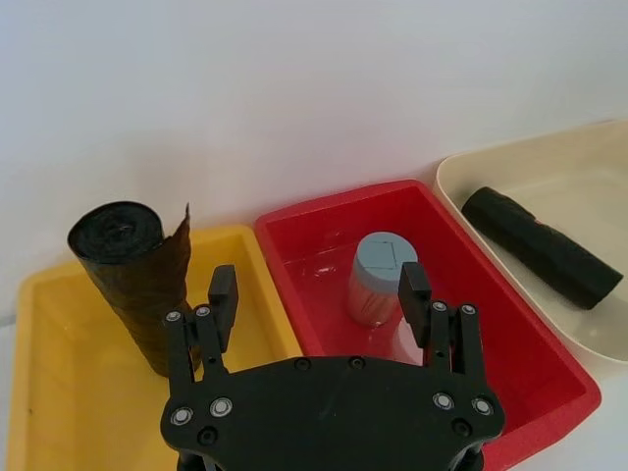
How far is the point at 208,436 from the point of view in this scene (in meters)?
0.099

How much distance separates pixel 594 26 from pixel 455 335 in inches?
16.57

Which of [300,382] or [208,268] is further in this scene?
[208,268]

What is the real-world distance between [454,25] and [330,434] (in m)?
0.334

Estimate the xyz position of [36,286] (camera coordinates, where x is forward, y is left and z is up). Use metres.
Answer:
(0.296, 0.214, -0.038)

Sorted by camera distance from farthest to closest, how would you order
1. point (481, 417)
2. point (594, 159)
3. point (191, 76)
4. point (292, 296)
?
point (594, 159) > point (292, 296) > point (191, 76) > point (481, 417)

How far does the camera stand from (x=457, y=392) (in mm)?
106

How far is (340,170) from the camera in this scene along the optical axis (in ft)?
1.238

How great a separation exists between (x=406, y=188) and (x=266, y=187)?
0.495ft

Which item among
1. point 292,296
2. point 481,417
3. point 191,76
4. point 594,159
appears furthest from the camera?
point 594,159

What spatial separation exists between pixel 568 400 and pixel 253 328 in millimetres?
261

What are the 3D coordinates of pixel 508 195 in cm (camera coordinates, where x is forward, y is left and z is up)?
(51.0, -26.0, 5.5)

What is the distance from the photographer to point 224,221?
14.06 inches

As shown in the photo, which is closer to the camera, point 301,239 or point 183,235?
point 183,235

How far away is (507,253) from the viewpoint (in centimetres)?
46.3

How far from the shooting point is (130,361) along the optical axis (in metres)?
0.332

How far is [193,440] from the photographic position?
0.314ft

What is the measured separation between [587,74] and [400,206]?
0.876 ft

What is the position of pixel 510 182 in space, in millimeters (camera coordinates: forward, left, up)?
(505, -260, 73)

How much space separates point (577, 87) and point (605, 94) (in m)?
0.070

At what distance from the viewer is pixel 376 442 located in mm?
94

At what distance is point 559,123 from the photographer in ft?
1.573

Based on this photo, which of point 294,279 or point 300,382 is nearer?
point 300,382
